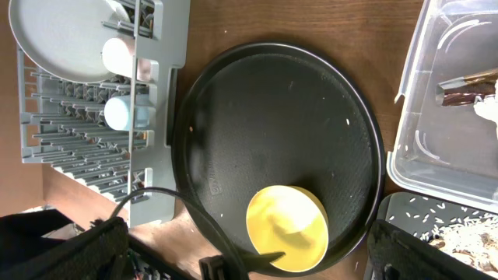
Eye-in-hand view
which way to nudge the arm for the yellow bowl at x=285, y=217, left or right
right
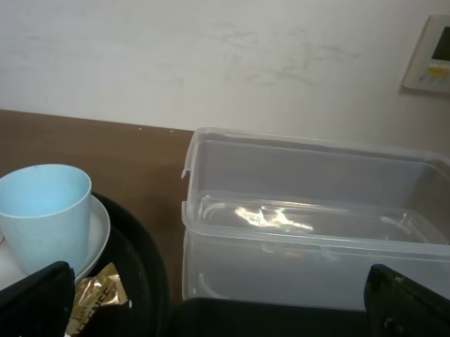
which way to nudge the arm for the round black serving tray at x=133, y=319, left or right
left
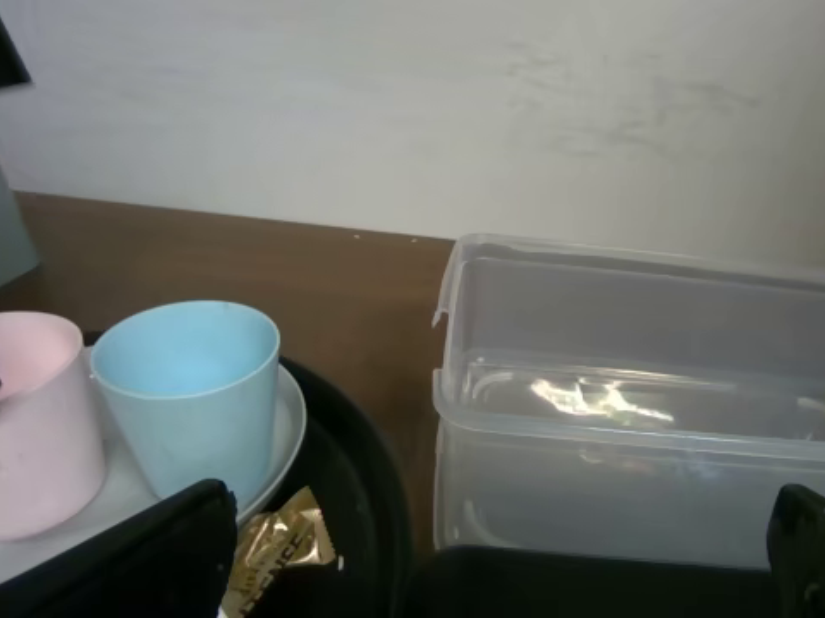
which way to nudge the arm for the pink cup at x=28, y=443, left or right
left
